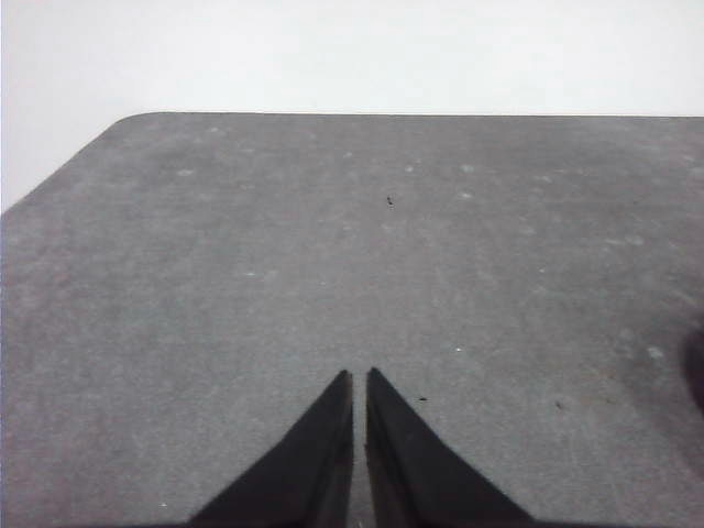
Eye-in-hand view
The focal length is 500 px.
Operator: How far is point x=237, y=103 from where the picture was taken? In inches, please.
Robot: around 27 inches
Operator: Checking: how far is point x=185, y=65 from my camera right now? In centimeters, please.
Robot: around 66 centimeters
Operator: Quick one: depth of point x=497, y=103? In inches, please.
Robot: around 28 inches
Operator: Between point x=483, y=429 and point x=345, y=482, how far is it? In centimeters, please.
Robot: around 17 centimeters
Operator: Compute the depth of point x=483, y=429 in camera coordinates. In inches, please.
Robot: around 10 inches
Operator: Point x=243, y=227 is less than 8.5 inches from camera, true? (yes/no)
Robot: no
